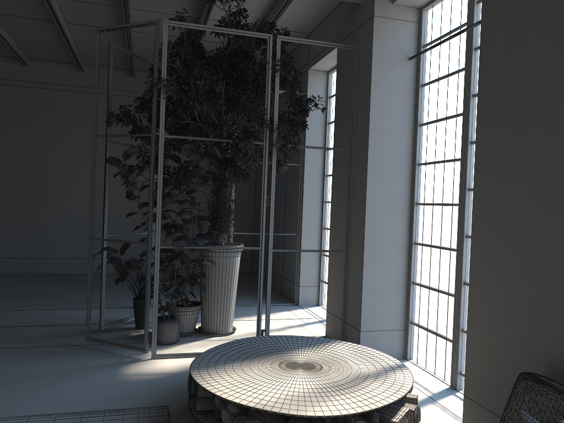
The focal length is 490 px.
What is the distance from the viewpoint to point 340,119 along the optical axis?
5849 millimetres

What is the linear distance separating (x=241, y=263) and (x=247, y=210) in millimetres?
1223

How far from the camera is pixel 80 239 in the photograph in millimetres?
10171

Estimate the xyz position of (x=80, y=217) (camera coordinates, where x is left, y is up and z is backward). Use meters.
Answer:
(4.19, -0.12, -10.16)

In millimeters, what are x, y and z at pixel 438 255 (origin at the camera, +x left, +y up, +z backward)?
(-1540, -430, -4800)

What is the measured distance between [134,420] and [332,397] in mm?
1476

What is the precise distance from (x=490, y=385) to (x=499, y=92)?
1.94 metres

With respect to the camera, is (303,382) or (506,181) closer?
(506,181)

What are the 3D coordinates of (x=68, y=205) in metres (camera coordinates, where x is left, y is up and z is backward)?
(4.41, 0.12, -10.09)

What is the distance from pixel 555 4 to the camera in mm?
2805

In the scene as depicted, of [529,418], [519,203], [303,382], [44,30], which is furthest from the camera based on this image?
[44,30]

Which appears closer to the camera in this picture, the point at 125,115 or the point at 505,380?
the point at 505,380

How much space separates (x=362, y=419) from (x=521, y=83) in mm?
2307

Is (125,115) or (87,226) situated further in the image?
(87,226)

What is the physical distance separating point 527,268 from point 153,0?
19.4 feet

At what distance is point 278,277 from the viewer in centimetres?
897

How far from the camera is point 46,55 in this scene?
955 cm

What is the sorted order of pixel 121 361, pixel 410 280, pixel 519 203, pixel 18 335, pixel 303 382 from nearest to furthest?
pixel 519 203 < pixel 303 382 < pixel 121 361 < pixel 410 280 < pixel 18 335

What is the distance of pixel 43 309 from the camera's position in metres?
6.85

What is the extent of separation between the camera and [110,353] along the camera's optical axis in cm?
506

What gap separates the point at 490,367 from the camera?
3218 mm

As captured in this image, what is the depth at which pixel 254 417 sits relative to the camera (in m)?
3.07

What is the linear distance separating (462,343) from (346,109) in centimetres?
284
